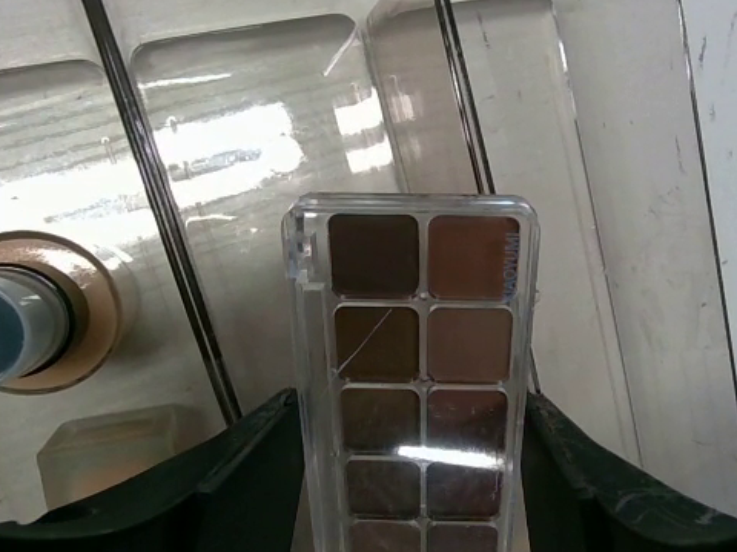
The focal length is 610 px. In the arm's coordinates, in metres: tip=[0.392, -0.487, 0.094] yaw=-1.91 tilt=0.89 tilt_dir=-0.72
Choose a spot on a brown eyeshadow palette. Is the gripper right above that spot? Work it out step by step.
Brown eyeshadow palette: pixel (416, 361)
Spot straight below the gripper: (413, 404)
Offset right in the image ≈ -0.003 m
Offset up in the image ≈ 0.012 m
Image right, in the arm's axes = (cos(yaw), sin(yaw)) = (cos(-1.91), sin(-1.91)) = (-0.333, -0.943)
Image up, in the arm's axes = (-sin(yaw), cos(yaw)) = (0.943, -0.333)
Move = offset right × image right + offset up × image up = -0.003 × (-0.333, -0.943) + 0.012 × (0.943, -0.333) = (0.012, -0.001) m
Target = tip + move = (0.392, -0.487) + (0.012, -0.001) = (0.404, -0.488) m
Distance to move = √(0.012² + (-0.001)²) = 0.012 m
Lined up (within 0.02 m)? 0.012 < 0.02, so yes
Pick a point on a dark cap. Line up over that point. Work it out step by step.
Dark cap: pixel (16, 324)
Spot straight below the gripper: (413, 404)
Offset right in the image ≈ -0.078 m
Offset up in the image ≈ 0.022 m
Image right, in the arm's axes = (cos(yaw), sin(yaw)) = (cos(-1.91), sin(-1.91)) = (-0.333, -0.943)
Image up, in the arm's axes = (-sin(yaw), cos(yaw)) = (0.943, -0.333)
Move = offset right × image right + offset up × image up = -0.078 × (-0.333, -0.943) + 0.022 × (0.943, -0.333) = (0.047, 0.066) m
Target = tip + move = (0.392, -0.487) + (0.047, 0.066) = (0.439, -0.421) m
Distance to move = √(0.047² + 0.066²) = 0.081 m
Lined up to begin with (within 0.02 m)? 0.081 ≥ 0.02, so no
